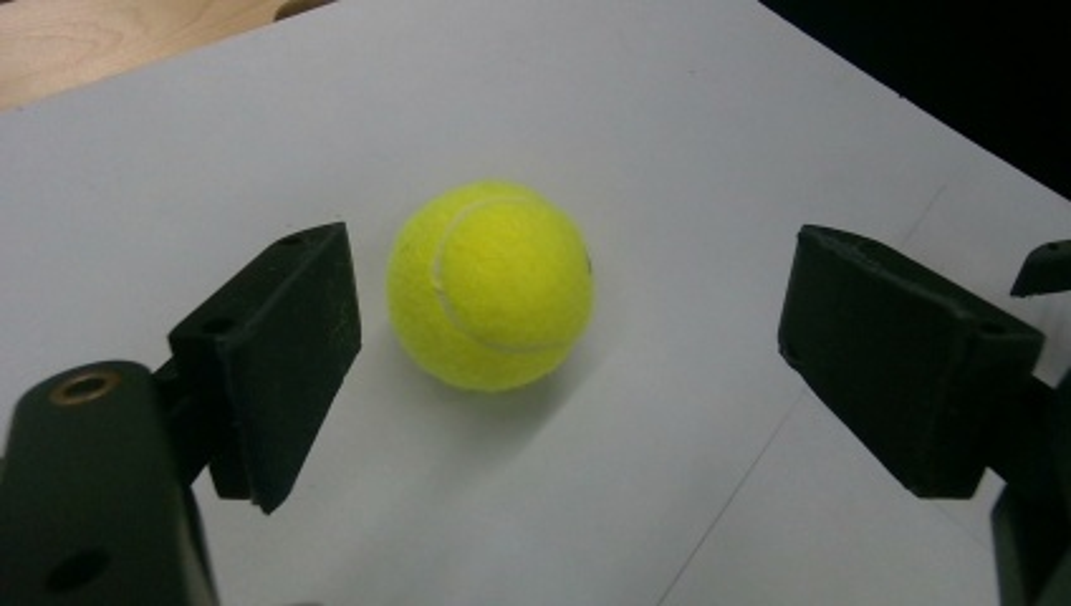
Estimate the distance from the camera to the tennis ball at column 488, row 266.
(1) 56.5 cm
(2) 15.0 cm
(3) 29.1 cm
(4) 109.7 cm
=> (2)
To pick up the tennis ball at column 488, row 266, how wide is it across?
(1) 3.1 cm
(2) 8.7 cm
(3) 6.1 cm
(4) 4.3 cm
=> (3)
